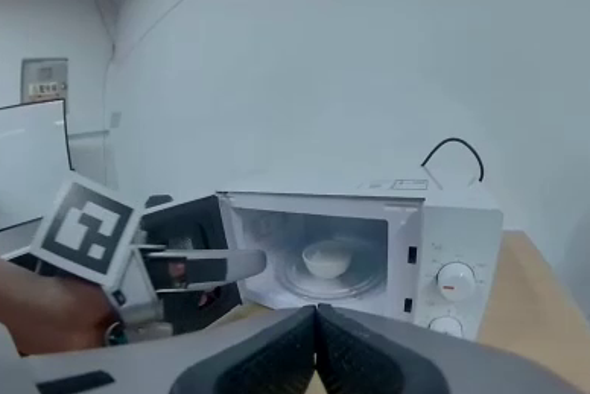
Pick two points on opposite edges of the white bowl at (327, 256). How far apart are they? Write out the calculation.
Real size ≈ 8.8 cm
Edges: (306, 265), (351, 254)
Apparent size = √((351 - 306)² + (265 - 254)²) = 46 px
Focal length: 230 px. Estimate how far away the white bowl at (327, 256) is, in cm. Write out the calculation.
Distance from the camera = focal length × real size / apparent size = 230 × 8.8 / 46 = 44.0 cm
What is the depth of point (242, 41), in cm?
92.7
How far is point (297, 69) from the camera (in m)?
0.847
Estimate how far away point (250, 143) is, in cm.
102.7
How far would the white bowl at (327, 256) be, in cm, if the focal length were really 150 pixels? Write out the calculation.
Distance from the camera = focal length × real size / apparent size = 150 × 8.8 / 46 = 28.7 cm
